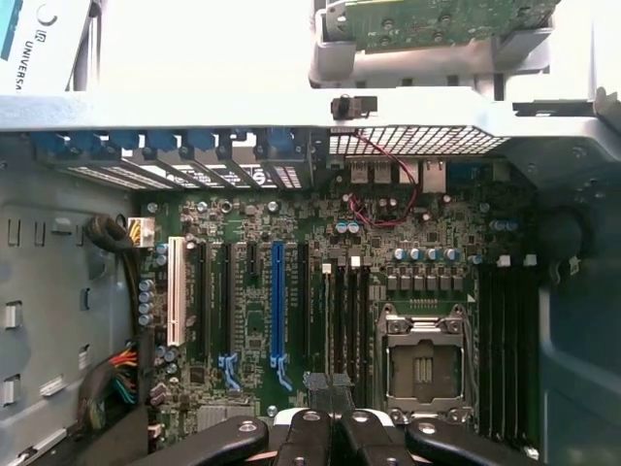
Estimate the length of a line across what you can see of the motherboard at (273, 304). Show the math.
Real size ≈ 27.2 cm
Edge pixels: (141, 312), (479, 292)
Size in pixels = √((479 − 141)² + (312 − 292)²) = 339 px
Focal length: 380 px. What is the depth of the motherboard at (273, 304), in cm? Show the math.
Depth = focal length × real size ÷ size in pixels = 380 × 27.2 ÷ 339 = 30.5 cm
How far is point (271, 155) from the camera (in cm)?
20.5
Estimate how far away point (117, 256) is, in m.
0.30
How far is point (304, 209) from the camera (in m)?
0.31
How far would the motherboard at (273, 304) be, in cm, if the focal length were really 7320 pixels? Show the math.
Depth = focal length × real size ÷ size in pixels = 7320 × 27.2 ÷ 339 = 587.3 cm
